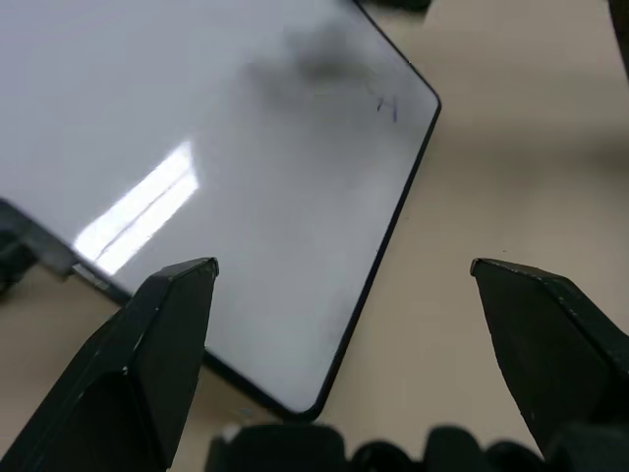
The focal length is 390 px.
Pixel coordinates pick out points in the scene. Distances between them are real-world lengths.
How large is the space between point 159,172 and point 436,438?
138mm

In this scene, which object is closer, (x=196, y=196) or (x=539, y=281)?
(x=539, y=281)

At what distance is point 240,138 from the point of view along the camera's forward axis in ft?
0.603

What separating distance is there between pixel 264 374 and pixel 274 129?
11.9 cm

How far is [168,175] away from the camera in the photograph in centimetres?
15.6

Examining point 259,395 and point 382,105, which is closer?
point 259,395

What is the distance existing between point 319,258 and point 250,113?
80 mm

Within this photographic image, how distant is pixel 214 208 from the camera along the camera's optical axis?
164 millimetres

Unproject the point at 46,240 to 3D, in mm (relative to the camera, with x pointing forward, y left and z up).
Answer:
(120, 84, -1)

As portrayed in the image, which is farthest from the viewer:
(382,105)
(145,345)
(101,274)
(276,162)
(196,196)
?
(382,105)

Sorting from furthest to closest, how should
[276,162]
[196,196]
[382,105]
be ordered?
[382,105] → [276,162] → [196,196]

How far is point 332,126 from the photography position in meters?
0.226

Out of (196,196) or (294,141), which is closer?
(196,196)

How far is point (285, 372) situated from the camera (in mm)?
159

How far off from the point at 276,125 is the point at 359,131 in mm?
62

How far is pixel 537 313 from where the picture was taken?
2.97 inches

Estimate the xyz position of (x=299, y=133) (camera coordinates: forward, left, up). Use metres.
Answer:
(0.209, 0.008, 0.056)

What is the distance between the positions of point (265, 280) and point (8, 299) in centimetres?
14.2

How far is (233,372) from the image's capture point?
14.6cm

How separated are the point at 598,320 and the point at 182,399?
0.078m

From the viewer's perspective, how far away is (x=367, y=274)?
20.3 centimetres

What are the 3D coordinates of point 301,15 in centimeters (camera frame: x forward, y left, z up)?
(24.3, 0.8, 14.1)

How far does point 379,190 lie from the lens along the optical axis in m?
0.233
